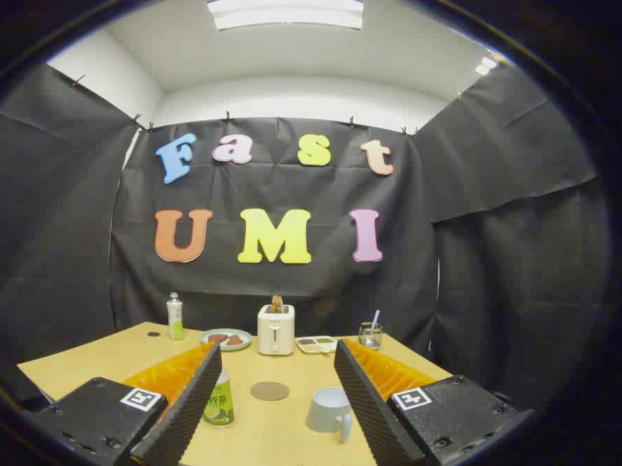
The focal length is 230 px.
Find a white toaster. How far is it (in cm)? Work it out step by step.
Location: (276, 329)
Endpoints: (257, 329), (294, 330)
Span in pixels = √((294 - 257)² + (330 - 329)²) = 37 px
Physical span ≈ 12.3 cm
Depth = focal length · physical span / span in pixels = 230 · 12.3 / 37 = 76.5 cm
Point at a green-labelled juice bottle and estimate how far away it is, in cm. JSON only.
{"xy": [219, 400], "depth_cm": 27.8}
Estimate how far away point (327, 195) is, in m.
1.090
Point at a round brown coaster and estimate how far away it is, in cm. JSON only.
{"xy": [269, 391], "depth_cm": 44.7}
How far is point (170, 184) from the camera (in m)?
1.086
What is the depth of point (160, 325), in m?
0.927
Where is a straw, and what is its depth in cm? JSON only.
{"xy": [375, 317], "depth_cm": 77.0}
